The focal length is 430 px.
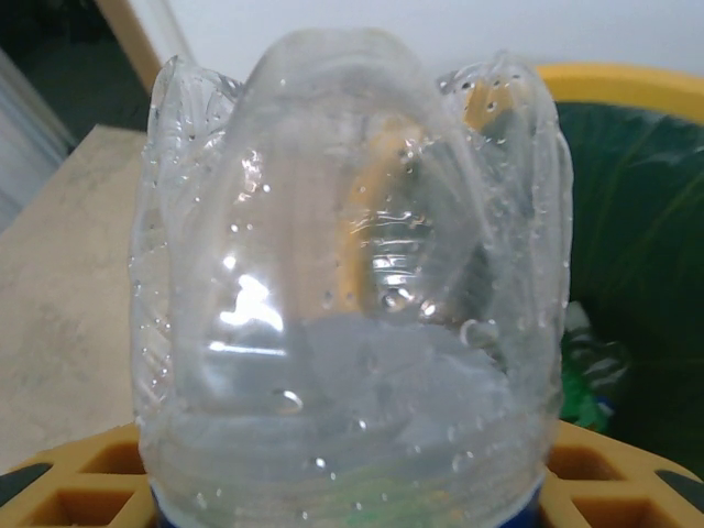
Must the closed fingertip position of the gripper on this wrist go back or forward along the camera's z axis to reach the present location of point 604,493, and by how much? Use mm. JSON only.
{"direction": "back", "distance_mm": 37}

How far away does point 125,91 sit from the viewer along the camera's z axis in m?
2.224

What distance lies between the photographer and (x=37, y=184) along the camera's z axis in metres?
0.761

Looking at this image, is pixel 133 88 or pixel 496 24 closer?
pixel 496 24

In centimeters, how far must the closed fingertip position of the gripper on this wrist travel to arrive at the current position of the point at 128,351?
52.5

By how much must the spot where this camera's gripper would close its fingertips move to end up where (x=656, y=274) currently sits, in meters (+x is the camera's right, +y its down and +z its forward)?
(0.231, -0.024, 0.231)

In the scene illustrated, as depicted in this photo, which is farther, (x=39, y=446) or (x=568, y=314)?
(x=39, y=446)

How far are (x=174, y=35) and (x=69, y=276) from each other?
0.367 metres

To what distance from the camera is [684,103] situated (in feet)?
0.825

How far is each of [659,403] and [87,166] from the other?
83.2 cm

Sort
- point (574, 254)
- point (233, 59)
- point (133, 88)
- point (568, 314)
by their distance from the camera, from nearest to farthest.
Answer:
point (574, 254)
point (568, 314)
point (233, 59)
point (133, 88)

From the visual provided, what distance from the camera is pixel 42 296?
59.3cm

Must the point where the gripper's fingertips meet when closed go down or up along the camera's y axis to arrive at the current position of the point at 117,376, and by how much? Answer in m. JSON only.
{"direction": "down", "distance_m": 0.105}

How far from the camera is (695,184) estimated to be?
272 millimetres

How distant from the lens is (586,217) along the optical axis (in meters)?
0.332

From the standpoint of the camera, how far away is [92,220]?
0.659m

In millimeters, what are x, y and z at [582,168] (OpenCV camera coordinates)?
(165, -65, 305)

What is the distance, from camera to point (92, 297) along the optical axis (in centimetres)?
58.3

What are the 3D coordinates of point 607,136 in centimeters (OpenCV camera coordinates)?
(16.9, -8.1, 28.1)

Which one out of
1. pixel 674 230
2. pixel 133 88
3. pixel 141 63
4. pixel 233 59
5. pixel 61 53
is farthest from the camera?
pixel 61 53

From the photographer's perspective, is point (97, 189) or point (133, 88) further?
point (133, 88)

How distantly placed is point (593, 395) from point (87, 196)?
73.4cm

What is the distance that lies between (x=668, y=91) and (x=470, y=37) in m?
0.263

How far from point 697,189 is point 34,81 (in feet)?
9.918

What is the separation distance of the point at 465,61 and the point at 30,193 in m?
0.748

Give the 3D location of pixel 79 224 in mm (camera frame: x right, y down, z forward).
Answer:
(-412, -56, 657)

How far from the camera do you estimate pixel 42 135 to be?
746mm
